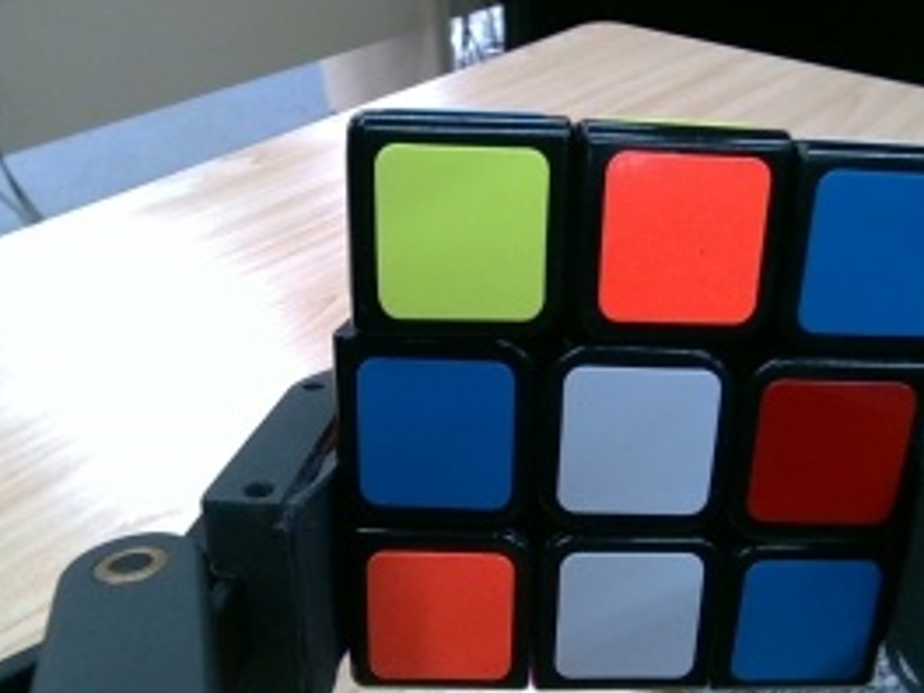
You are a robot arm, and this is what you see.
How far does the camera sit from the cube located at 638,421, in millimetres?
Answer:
Close to 80 millimetres.
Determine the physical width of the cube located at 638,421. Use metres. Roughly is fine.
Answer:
About 0.06 metres.
